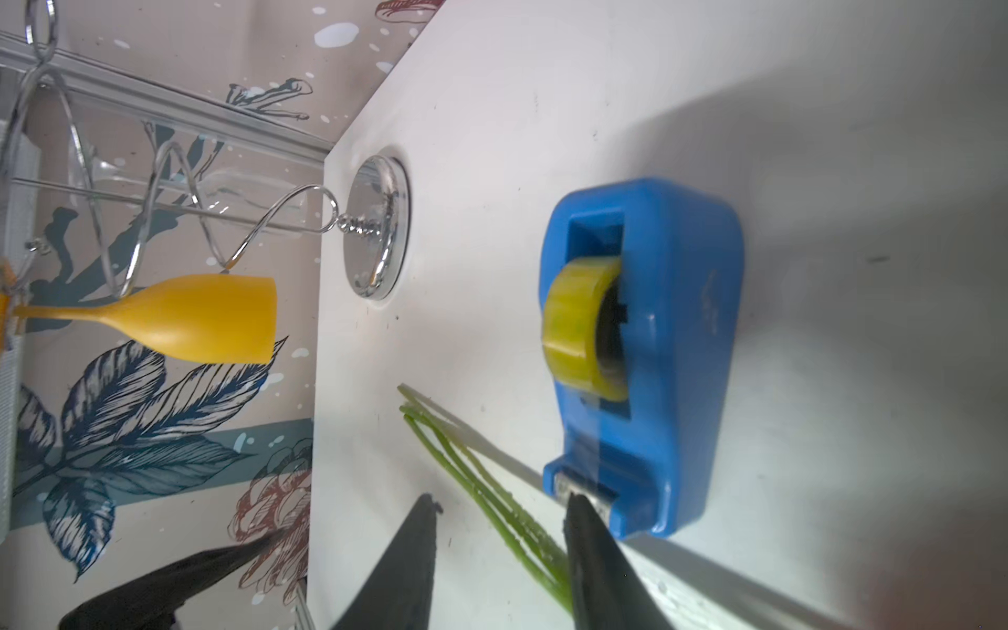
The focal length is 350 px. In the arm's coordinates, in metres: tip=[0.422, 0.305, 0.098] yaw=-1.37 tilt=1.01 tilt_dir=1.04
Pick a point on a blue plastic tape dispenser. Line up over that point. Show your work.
Blue plastic tape dispenser: at (642, 248)
Where the gripper would land: (609, 476)
Offset right in the image ≈ 0.025 m
Offset up in the image ≈ 0.069 m
Image right, in the arm's axes = (cos(yaw), sin(yaw)) = (cos(-1.37), sin(-1.37)) = (0.199, -0.980)
Image up, in the arm's axes = (-sin(yaw), cos(yaw)) = (0.980, 0.199)
Move = offset right × image right + offset up × image up = 0.025 × (0.199, -0.980) + 0.069 × (0.980, 0.199) = (0.073, -0.011) m
New position = tip + move = (0.422, 0.305) + (0.073, -0.011) = (0.495, 0.294) m
Length of the move = √(0.073² + (-0.011)²) = 0.074 m
Lined up before the move (within 0.02 m)? 0.074 ≥ 0.02, so no
